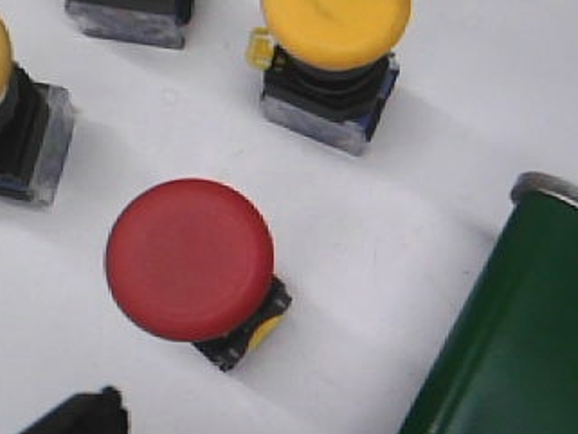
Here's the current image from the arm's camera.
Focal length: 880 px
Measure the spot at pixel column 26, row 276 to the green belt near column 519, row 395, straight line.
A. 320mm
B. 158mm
B. 158mm
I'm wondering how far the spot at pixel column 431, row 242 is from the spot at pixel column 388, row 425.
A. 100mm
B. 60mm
B. 60mm
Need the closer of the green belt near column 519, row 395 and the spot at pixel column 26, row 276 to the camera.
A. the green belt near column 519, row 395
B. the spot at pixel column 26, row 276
A. the green belt near column 519, row 395
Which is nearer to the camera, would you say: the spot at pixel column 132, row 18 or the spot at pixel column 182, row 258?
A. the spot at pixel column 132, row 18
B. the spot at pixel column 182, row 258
B. the spot at pixel column 182, row 258
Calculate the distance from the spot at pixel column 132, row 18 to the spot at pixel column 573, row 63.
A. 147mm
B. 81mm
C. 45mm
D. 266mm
A. 147mm
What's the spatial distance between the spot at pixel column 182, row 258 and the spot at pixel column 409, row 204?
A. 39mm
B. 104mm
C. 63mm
B. 104mm
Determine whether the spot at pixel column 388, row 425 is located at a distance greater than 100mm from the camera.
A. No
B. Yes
B. Yes
